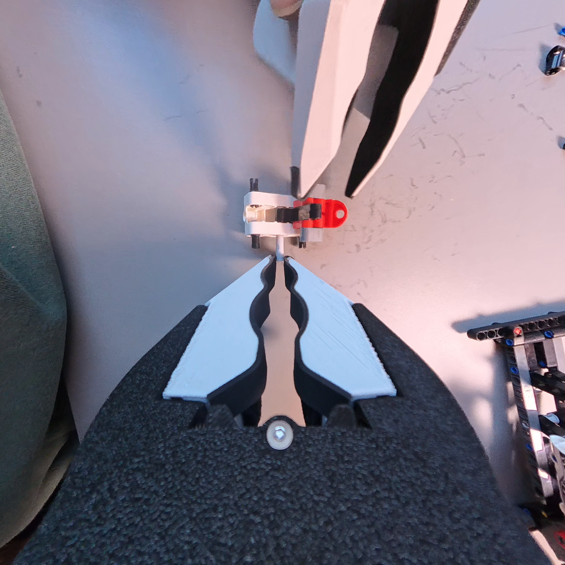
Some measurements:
### How far does the camera sit from the surface at (286, 231)? Measure in mm.
144 mm

### how much further back is the surface at (491, 438) compared to the surface at (189, 194)
Measure in mm.
37 mm

### At what distance from the camera does the surface at (537, 145) appear? Measure in mm.
173 mm

### Tell me the distance from the viewpoint to the surface at (449, 346). Measure in mm.
178 mm

### What is the Euclidean distance between the surface at (449, 346) and the surface at (286, 231)? Measure in mm.
150 mm

### Need the closer of the surface at (525, 541) and the surface at (141, 300) to the camera.
the surface at (525, 541)

### Any idea how far the surface at (491, 438) is from the surface at (141, 300)? Measure in mm.
281 mm

### Find the real distance, not the image one, between the surface at (525, 541) and the surface at (189, 194). Measure in mm.
180 mm

